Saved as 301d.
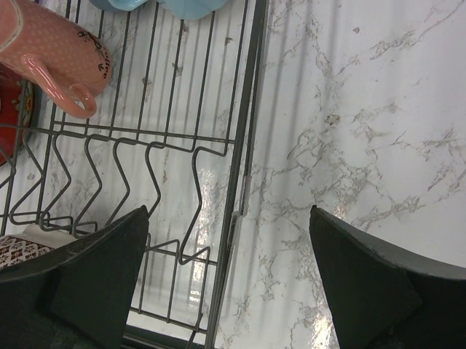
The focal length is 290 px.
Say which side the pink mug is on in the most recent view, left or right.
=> left
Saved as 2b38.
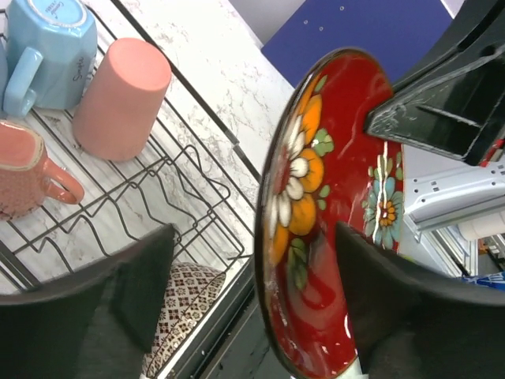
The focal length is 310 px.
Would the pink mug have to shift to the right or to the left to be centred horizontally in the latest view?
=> right
